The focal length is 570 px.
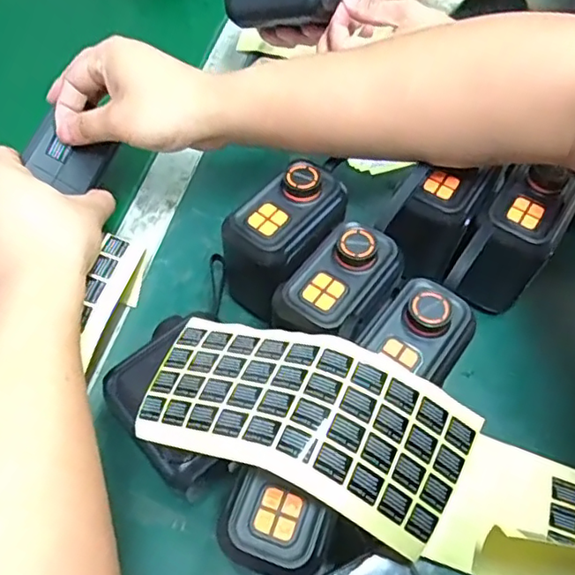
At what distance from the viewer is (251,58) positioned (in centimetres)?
60.2

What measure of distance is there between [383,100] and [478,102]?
0.054 metres

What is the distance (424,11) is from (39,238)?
350 mm

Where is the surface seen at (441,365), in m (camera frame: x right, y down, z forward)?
(0.088, 0.045, 0.325)

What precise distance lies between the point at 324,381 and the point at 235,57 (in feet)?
1.382

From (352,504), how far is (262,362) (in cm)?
9.0

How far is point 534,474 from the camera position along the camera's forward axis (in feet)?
1.219

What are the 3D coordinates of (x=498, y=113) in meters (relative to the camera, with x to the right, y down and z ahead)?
(0.120, -0.099, 0.324)

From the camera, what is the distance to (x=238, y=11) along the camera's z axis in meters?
0.495

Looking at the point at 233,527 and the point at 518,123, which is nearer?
the point at 233,527

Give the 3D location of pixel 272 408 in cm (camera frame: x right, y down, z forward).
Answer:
(-0.8, 6.3, 29.7)

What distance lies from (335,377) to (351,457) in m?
0.042

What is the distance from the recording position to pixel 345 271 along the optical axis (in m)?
0.353

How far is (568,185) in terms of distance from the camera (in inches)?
15.19

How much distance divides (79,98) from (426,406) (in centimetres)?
31.2

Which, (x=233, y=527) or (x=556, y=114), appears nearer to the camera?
(x=233, y=527)

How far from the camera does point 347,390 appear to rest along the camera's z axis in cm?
30.1

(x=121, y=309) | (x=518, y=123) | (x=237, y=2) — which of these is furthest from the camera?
(x=237, y=2)

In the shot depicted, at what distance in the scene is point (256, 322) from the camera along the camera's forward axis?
1.423 feet

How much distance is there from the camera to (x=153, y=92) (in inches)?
14.37

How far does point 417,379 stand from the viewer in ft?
1.029

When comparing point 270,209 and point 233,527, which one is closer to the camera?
point 233,527

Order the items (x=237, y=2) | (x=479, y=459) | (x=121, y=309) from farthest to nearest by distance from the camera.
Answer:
(x=237, y=2) → (x=121, y=309) → (x=479, y=459)
